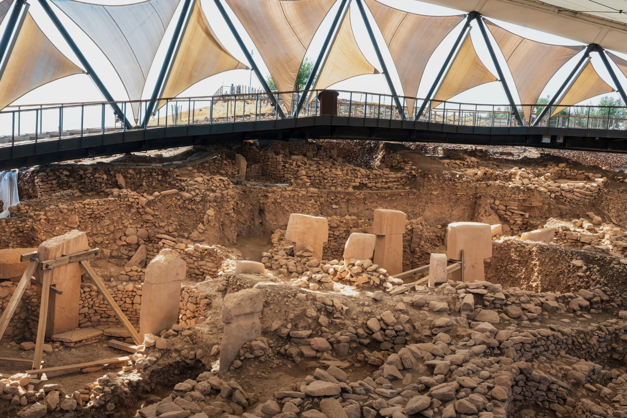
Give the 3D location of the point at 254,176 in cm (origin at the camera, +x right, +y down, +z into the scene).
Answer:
(-194, -106, 1897)

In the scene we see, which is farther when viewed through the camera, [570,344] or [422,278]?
[422,278]

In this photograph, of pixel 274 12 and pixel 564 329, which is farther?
pixel 274 12

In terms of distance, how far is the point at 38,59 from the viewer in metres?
14.1

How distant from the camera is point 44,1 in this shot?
14076 mm

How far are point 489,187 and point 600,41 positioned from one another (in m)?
8.71

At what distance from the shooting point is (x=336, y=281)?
998cm

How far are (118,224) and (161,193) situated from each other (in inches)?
52.4

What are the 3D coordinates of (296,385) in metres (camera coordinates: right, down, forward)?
(-0.18, 1.88, 6.09)

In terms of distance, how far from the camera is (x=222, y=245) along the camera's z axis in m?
14.0

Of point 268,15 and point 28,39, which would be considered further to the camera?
point 268,15

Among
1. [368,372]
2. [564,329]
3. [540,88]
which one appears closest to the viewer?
[368,372]

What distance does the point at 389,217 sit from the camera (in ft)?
42.0

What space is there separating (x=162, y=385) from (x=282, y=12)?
554 inches

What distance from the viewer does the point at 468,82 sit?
74.0ft

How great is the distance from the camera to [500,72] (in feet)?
73.7

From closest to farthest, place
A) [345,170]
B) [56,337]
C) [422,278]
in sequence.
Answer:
[56,337]
[422,278]
[345,170]

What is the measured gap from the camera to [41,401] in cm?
732

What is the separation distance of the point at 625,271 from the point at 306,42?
43.7ft

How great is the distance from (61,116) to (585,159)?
68.1 feet

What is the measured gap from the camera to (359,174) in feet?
60.8

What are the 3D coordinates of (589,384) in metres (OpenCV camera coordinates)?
(3.56, 2.26, 7.51)

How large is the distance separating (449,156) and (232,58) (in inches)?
340
